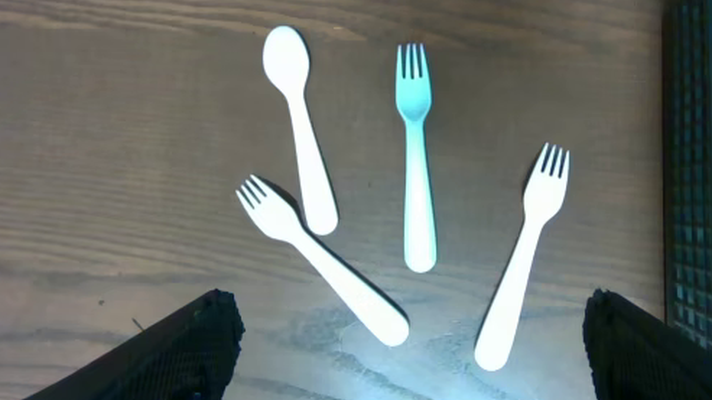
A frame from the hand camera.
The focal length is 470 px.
Which side of the fingers is the white fork at (545,191) on, and how far over (centimeters)? Tell me briefly.
9.6 centimetres to the right or so.
Quick check: fingertips to the white spoon at (285,58), along the approach axis, how far (centimeters)? Tell me briefly.
Still 27.6 centimetres.
how far do the fingers have to go forward to get to the white fork at (545,191)
In centimeters, please. Tell me briefly.
Looks like 20.8 centimetres.
My fingers vs the white spoon at (285,58): how far apart, left to right (centimeters)? Tell me briefly.
9.1 centimetres to the left.
